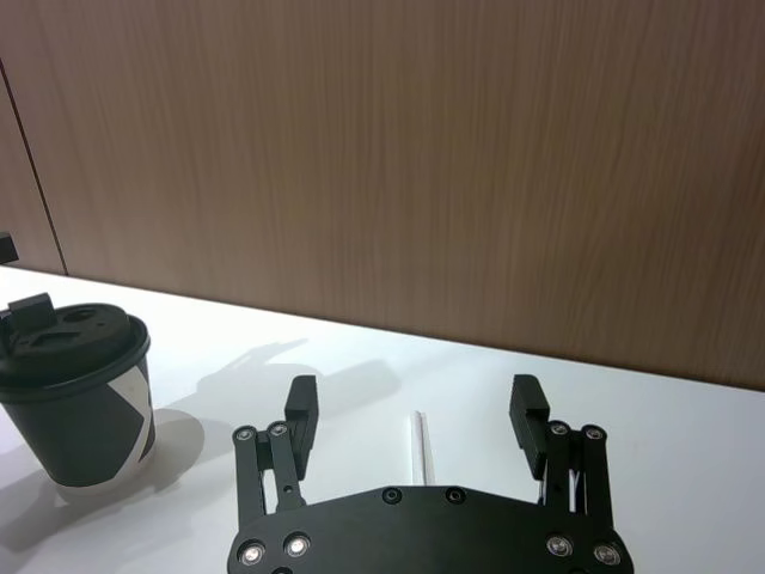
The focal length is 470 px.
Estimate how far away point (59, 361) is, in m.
0.253
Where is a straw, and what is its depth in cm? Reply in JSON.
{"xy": [420, 445], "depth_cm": 33.8}
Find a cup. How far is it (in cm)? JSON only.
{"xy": [78, 402], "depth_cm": 25.9}
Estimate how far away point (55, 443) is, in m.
0.268
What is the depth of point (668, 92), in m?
0.328
